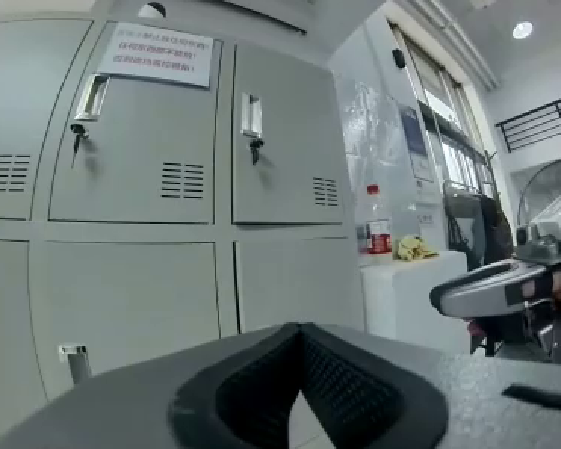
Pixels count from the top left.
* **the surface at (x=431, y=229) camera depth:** 1.53 m
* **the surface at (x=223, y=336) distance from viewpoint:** 0.36 m
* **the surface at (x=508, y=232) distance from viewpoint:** 1.32 m
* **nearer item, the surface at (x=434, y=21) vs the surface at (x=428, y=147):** The surface at (x=428, y=147)
